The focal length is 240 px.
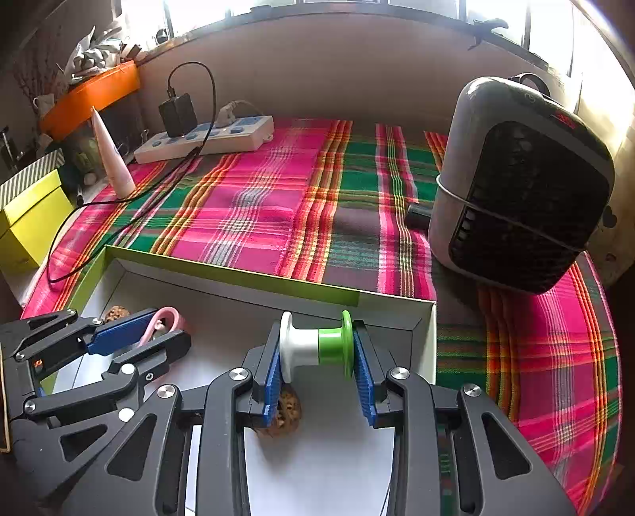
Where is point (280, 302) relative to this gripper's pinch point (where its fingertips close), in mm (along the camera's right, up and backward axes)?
(-21, 16, -6)

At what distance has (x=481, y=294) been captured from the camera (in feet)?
0.469

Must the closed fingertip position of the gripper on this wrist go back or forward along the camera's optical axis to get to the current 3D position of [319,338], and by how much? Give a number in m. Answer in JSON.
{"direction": "back", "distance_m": 0.028}

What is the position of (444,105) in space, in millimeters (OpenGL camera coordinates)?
(217, 271, -303)

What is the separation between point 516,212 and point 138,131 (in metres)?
0.656

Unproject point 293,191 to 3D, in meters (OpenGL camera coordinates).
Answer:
(-0.021, 0.070, -0.221)

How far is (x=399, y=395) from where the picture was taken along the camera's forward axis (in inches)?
2.79

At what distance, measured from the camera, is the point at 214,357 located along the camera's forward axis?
0.129m

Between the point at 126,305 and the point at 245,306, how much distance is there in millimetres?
110

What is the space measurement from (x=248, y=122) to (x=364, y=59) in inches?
8.54

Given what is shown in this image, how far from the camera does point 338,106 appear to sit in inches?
13.81

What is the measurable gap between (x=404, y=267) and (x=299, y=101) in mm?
359

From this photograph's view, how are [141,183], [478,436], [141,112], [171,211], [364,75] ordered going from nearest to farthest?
[478,436]
[171,211]
[141,183]
[364,75]
[141,112]

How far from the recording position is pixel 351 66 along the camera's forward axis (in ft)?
0.966

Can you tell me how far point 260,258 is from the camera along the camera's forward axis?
0.567 feet

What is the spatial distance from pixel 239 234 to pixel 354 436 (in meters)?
0.163

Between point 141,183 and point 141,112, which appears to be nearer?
point 141,183

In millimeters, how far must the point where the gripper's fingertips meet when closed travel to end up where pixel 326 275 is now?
44

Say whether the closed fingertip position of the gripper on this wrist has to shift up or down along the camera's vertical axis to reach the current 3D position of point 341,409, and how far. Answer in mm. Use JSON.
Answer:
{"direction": "down", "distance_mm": 37}

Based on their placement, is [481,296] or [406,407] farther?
[481,296]

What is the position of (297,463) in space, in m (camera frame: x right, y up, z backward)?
(-0.009, -0.099, -0.093)

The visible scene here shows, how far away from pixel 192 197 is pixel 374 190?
0.609 ft

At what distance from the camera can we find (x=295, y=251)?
176 millimetres

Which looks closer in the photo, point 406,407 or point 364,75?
point 406,407

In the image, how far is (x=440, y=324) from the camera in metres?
0.135

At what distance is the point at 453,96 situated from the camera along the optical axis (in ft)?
0.939

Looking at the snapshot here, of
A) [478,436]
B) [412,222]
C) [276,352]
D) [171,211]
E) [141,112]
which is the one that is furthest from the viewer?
[141,112]
